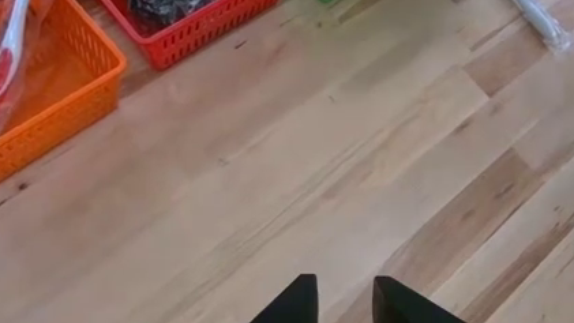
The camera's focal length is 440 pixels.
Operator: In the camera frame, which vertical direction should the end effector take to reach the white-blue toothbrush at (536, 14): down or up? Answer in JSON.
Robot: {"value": "up"}
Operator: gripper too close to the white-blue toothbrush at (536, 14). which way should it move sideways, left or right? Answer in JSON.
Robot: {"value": "left"}
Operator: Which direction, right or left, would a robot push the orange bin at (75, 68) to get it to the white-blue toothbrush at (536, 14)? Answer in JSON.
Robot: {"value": "right"}
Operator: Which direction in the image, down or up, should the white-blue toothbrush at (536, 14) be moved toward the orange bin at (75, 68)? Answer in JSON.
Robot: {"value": "down"}
